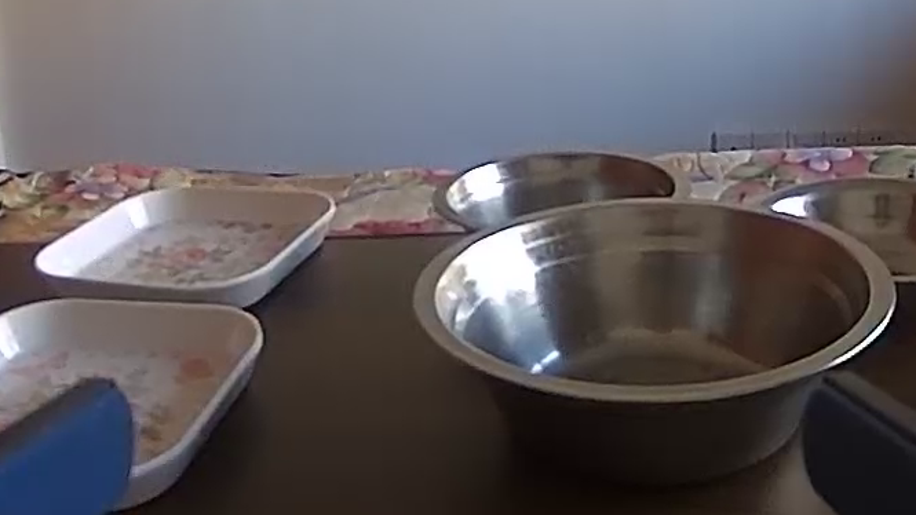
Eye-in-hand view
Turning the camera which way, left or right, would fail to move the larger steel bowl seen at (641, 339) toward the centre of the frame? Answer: left
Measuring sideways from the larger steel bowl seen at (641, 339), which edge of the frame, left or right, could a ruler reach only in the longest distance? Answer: left
